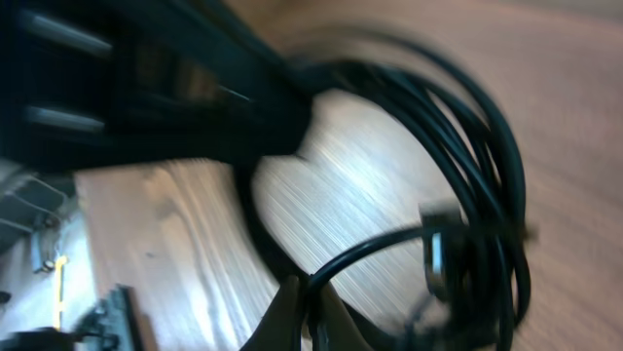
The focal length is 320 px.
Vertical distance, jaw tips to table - 10.4 inches
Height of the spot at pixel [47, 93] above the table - 13.1 inches
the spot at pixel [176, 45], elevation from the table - 12.9 inches
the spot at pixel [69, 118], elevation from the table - 12.9 inches
